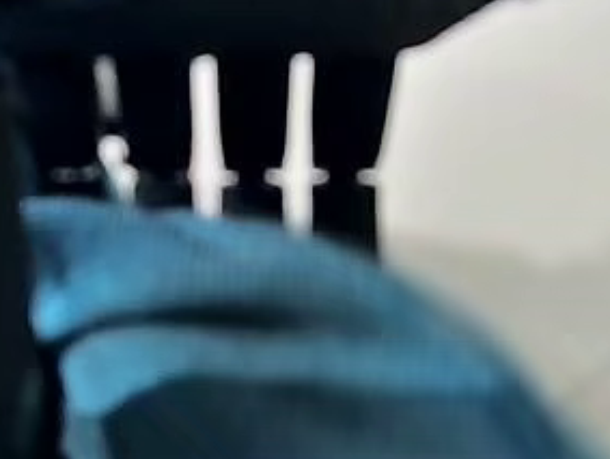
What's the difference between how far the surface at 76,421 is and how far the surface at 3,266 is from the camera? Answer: 0.8 in.
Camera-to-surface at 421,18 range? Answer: 3.1 in.
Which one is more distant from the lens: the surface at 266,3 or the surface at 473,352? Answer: The surface at 473,352.
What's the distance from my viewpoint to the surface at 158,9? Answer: 2.6 in.
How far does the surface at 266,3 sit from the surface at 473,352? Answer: 3.2 in.
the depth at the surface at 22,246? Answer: 2.7 in.
